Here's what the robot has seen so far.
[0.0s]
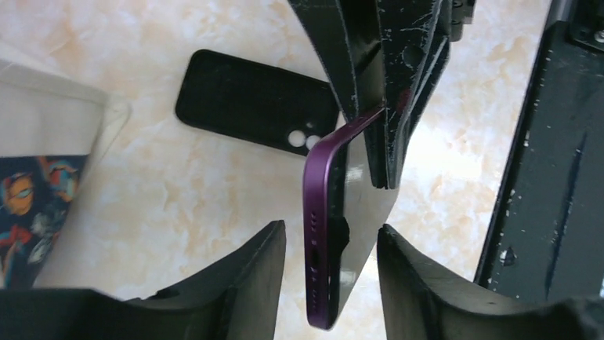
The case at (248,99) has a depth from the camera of 32.9cm.
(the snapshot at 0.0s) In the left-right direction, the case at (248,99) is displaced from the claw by 7.8cm left.
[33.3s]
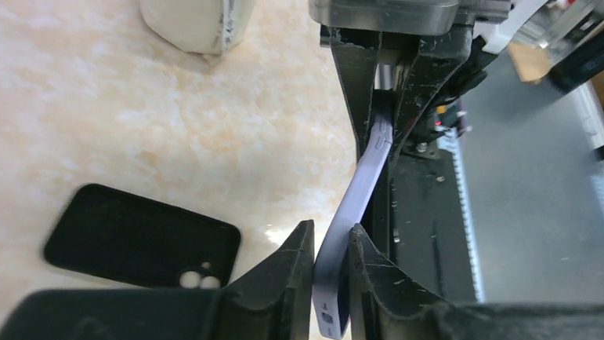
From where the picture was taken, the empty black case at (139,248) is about 30.2cm away.
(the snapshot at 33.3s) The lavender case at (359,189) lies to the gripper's right.
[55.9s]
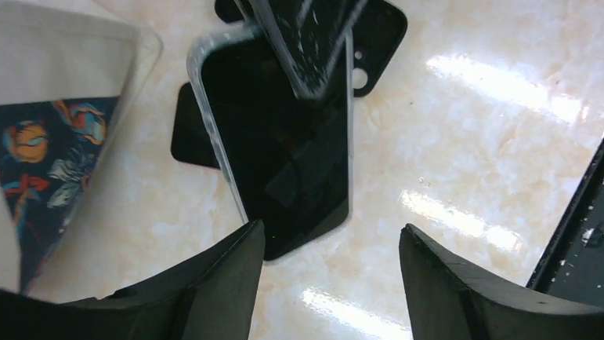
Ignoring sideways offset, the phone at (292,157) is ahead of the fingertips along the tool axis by 4.8cm.
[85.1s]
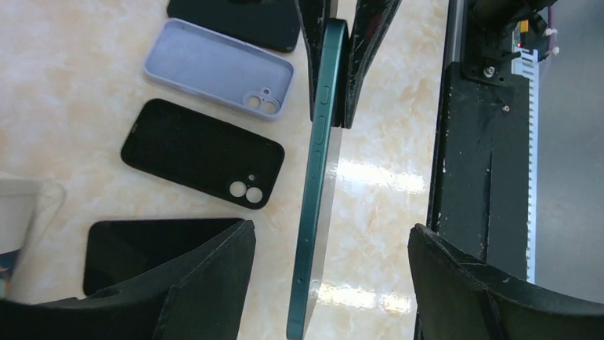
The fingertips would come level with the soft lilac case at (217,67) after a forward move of 25.9cm.
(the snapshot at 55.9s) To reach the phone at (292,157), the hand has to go left.
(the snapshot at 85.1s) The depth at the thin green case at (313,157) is 14.1cm.
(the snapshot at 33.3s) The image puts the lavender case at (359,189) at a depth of 16.0cm.
